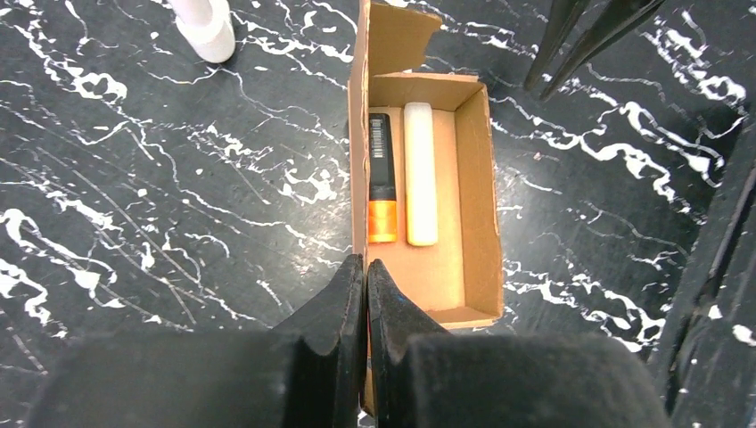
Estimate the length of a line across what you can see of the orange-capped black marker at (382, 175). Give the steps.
Physical size: about 10.4 cm
Edges: (382, 113), (382, 242)
Size in pixels = 242 - 113 = 129 px
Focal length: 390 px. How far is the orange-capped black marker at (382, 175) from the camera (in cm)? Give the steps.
Distance = focal length * physical size / size in pixels = 390 * 10.4 / 129 = 31.4 cm
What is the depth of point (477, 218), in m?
0.299
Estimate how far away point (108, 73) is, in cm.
32.2
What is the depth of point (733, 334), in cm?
33.6
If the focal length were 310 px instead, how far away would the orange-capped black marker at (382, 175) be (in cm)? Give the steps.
Distance = focal length * physical size / size in pixels = 310 * 10.4 / 129 = 25.0 cm
